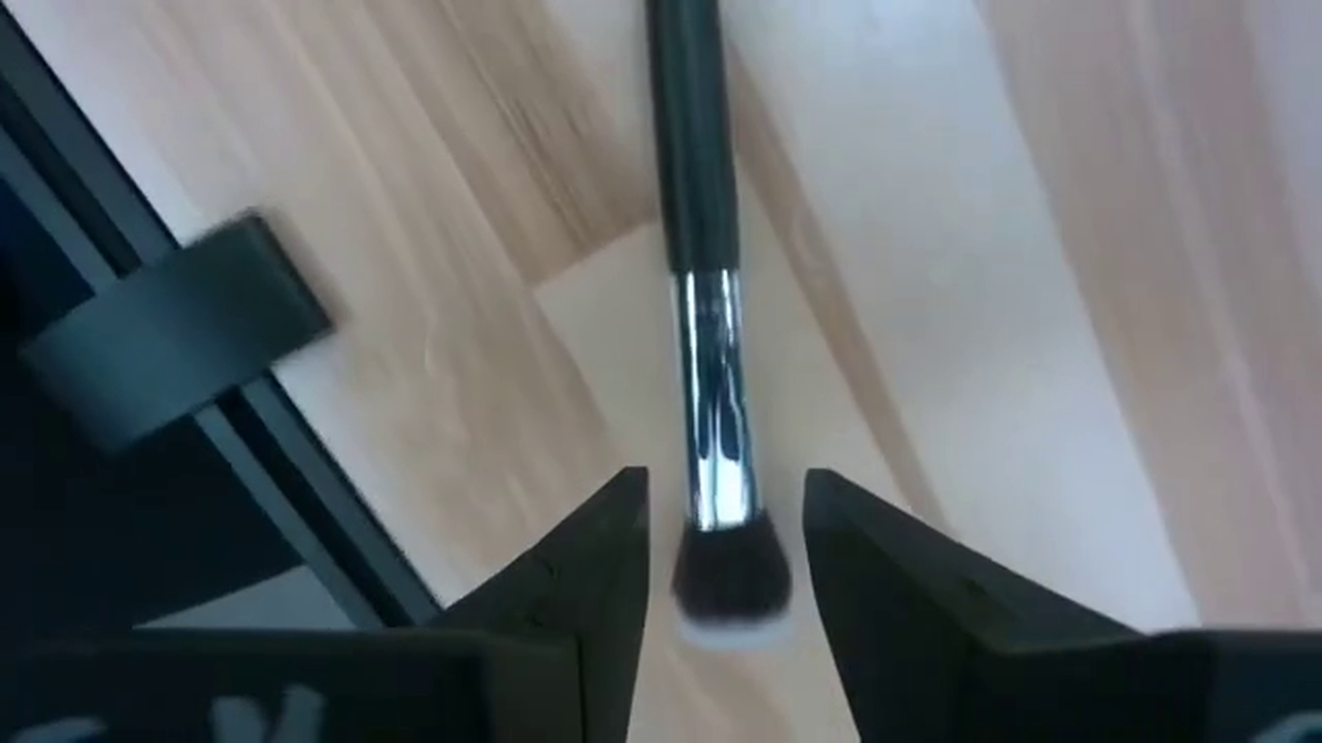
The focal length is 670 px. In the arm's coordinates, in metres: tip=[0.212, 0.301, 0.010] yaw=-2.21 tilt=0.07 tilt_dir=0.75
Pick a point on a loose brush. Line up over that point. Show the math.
Loose brush: pixel (703, 310)
Going straight down, the gripper lands at: (727, 470)
Offset right in the image ~ -0.004 m
Offset up in the image ~ 0.028 m
Image right, in the arm's axes = (cos(yaw), sin(yaw)) = (cos(-2.21), sin(-2.21)) = (-0.597, -0.803)
Image up, in the arm's axes = (-sin(yaw), cos(yaw)) = (0.803, -0.597)
Move = offset right * image right + offset up * image up = -0.004 * (-0.597, -0.803) + 0.028 * (0.803, -0.597) = (0.025, -0.014) m
Goal = tip + move = (0.212, 0.301) + (0.025, -0.014) = (0.237, 0.287) m
Length of the move = sqrt(0.025**2 + (-0.014)**2) = 0.029 m
Already lined up (within 0.02 m)? 0.029 >= 0.02, so no
